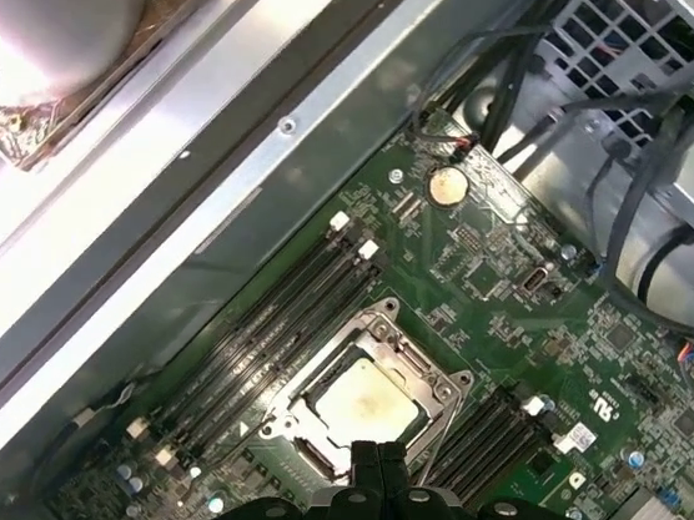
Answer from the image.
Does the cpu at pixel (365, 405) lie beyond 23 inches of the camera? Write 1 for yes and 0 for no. 0
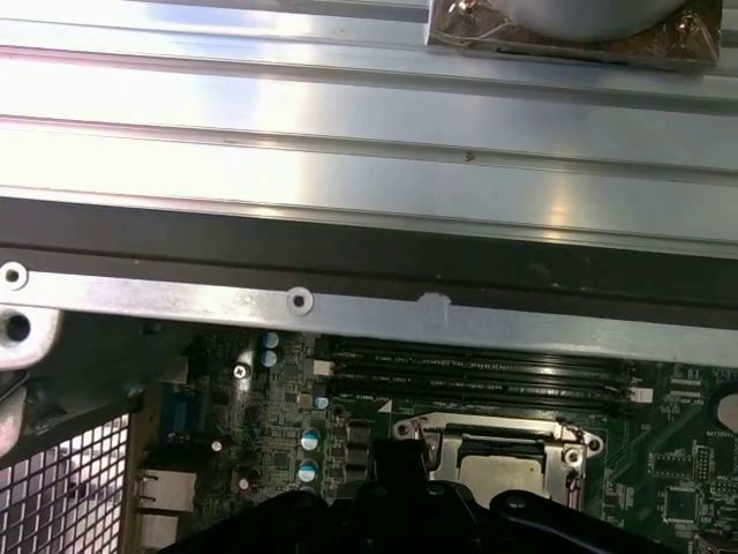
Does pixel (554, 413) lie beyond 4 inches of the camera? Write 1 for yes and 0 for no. 1
